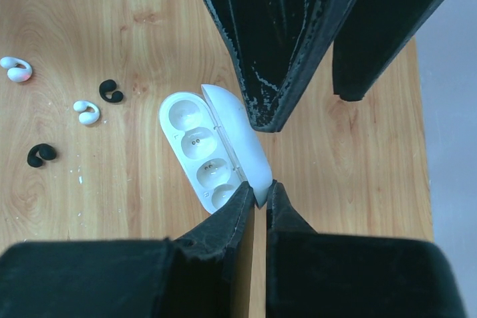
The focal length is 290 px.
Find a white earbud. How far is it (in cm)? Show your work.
Pixel: (19, 74)
Edges: (7, 73), (25, 61)
Apparent span = sqrt((25 - 7)^2 + (73 - 61)^2) = 22 px
Actual span ≈ 2.1 cm
Distance = focal length * actual span / apparent span = 290 * 2.1 / 22 = 27.7 cm
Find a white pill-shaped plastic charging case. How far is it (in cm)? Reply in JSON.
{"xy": [210, 133], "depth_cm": 13.8}
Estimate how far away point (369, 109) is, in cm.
44.1
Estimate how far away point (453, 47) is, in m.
0.417
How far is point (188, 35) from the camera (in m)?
0.368
